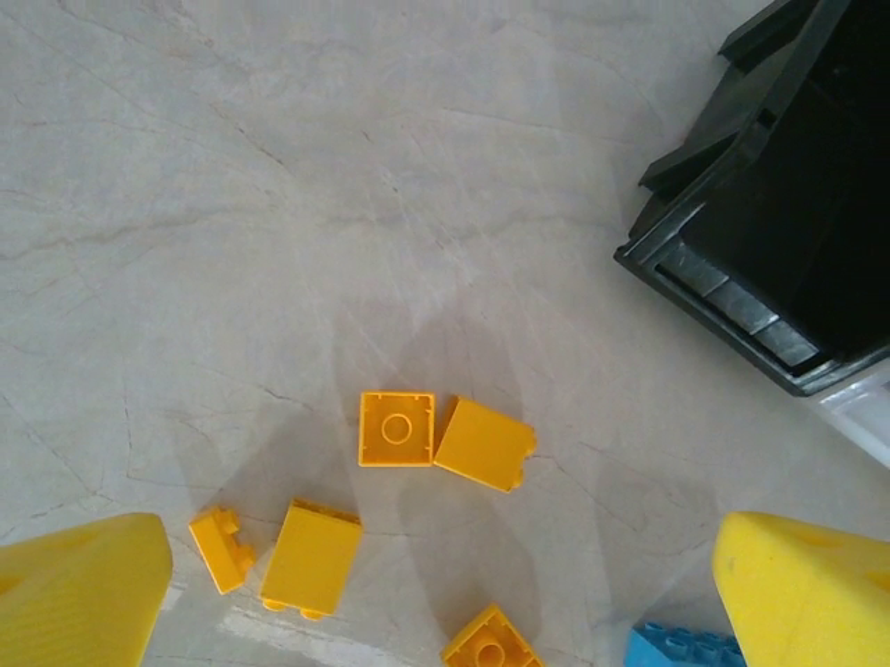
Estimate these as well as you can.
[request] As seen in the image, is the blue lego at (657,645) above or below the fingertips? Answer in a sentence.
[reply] In the image, the blue lego at (657,645) is below the fingertips.
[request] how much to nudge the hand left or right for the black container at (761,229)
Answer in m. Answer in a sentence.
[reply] The left/right displacement of the black container at (761,229) relative to the tool tip is 0.175 metres to the right.
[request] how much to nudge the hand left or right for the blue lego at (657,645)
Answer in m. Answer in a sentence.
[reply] The left/right displacement of the blue lego at (657,645) relative to the tool tip is 0.102 metres to the right.
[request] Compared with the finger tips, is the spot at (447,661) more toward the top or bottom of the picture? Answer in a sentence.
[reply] The spot at (447,661) is nearer the bottom of the picture than the finger tips.
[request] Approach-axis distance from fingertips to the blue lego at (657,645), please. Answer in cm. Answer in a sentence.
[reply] The approach-axis offset between the TCP and the blue lego at (657,645) is 9.5 centimetres.
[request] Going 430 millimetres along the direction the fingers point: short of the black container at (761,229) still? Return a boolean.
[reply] False
